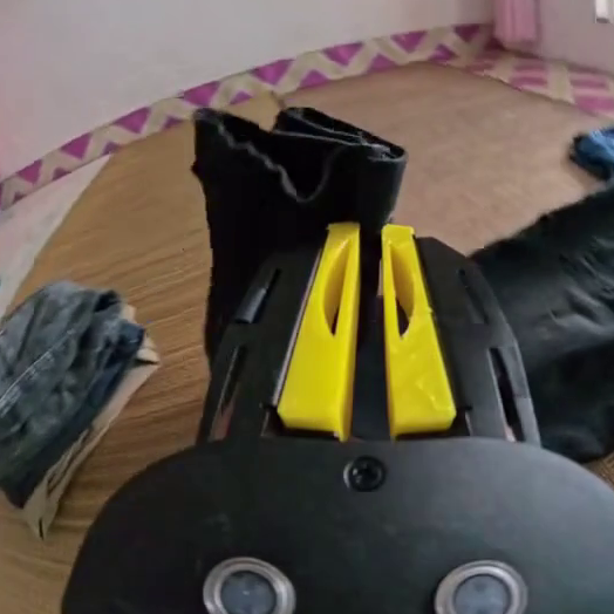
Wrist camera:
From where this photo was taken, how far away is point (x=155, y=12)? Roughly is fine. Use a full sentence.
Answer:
From where the picture was taken, point (x=155, y=12) is about 1.4 metres away.
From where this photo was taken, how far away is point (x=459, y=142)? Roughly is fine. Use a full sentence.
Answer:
From where the picture was taken, point (x=459, y=142) is about 0.9 metres away.
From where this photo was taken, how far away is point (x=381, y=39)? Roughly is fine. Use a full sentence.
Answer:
From where the picture was taken, point (x=381, y=39) is about 1.7 metres away.
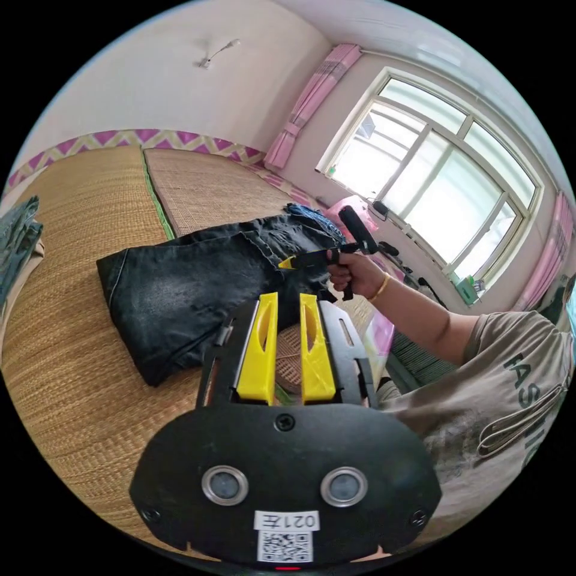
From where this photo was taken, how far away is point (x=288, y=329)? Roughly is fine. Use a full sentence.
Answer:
From where the picture was taken, point (x=288, y=329) is about 0.4 metres away.
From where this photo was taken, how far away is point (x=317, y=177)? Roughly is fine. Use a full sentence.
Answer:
From where the picture was taken, point (x=317, y=177) is about 2.0 metres away.
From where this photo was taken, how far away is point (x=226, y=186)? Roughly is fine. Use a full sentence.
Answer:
From where the picture was taken, point (x=226, y=186) is about 0.9 metres away.
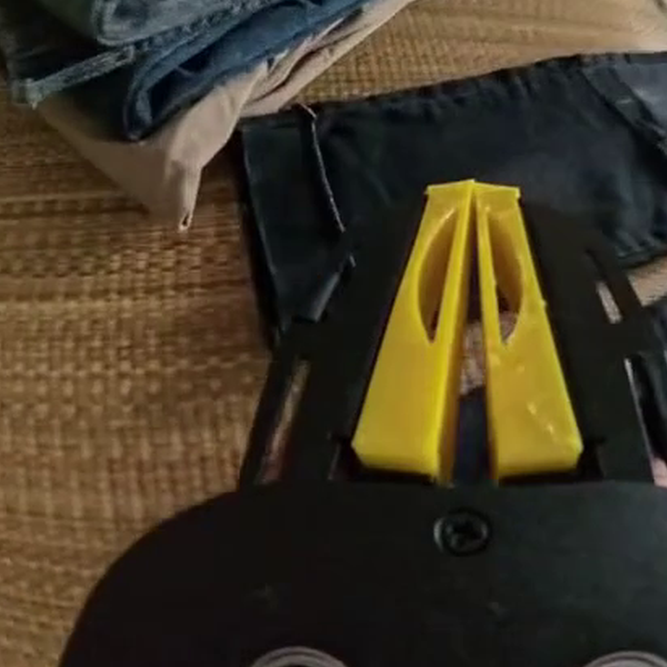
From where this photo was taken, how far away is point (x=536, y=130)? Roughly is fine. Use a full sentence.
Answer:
From where the picture was taken, point (x=536, y=130) is about 0.4 metres away.
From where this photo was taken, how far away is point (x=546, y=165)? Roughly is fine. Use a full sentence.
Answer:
From where the picture was taken, point (x=546, y=165) is about 0.3 metres away.
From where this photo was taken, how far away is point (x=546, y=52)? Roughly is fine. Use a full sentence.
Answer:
From where the picture was taken, point (x=546, y=52) is about 0.4 metres away.
